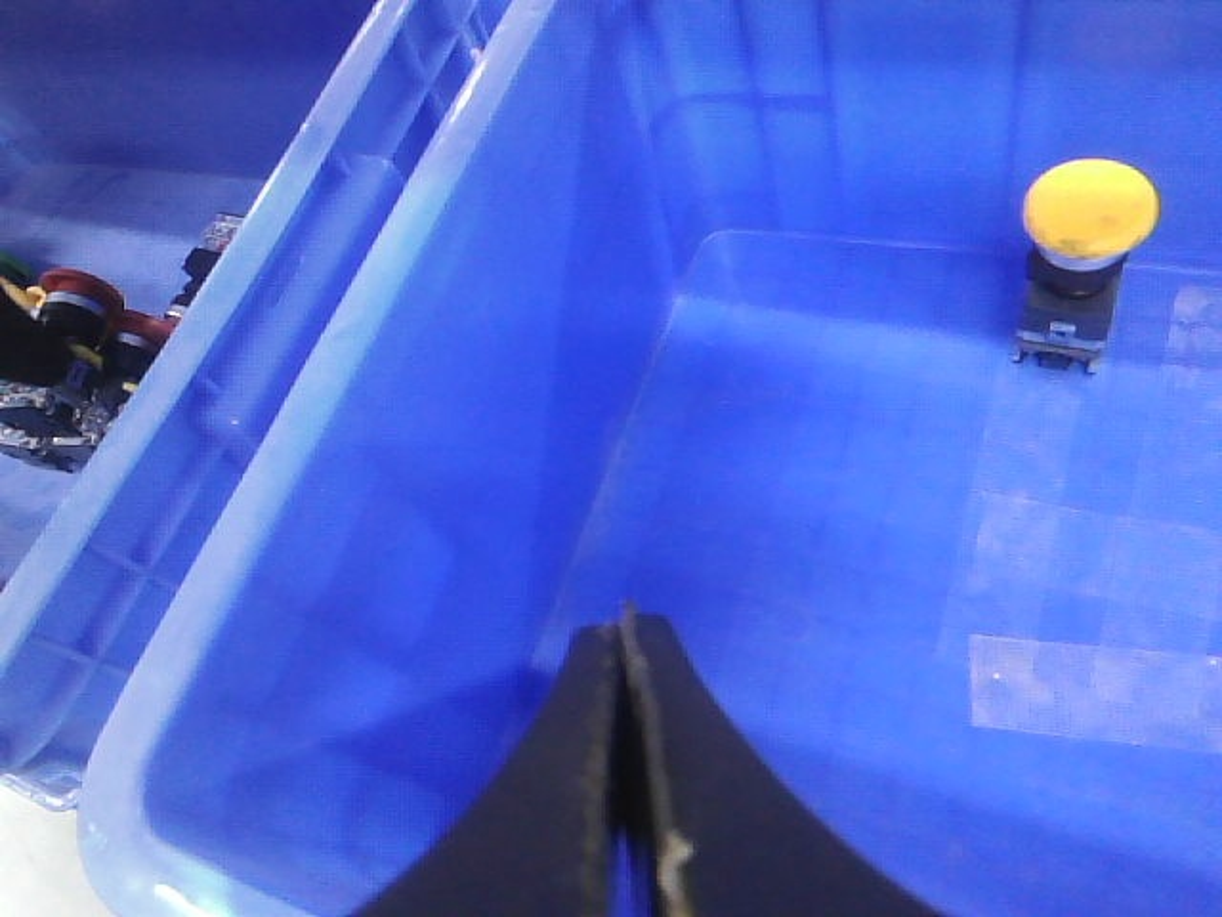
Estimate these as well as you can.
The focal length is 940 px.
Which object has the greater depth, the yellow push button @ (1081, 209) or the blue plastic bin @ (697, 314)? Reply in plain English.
The blue plastic bin is farther.
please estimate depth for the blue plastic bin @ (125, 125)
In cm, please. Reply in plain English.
It's about 54.5 centimetres away.
